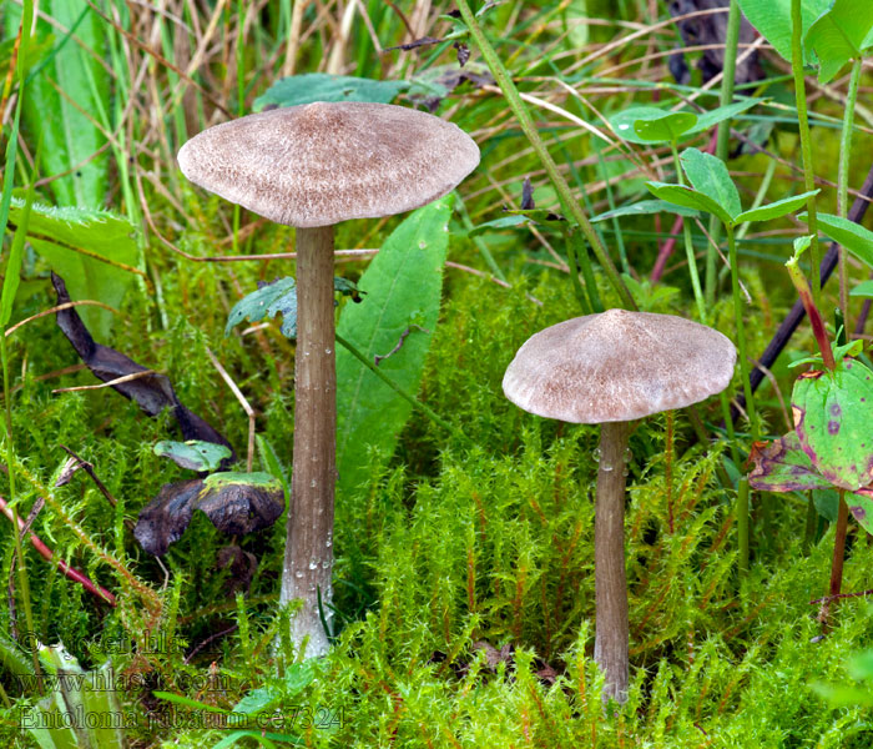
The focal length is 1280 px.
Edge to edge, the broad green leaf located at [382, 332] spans 18 millimeters.
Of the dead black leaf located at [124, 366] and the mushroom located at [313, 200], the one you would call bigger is the mushroom.
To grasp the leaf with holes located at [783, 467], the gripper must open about 14 millimeters.
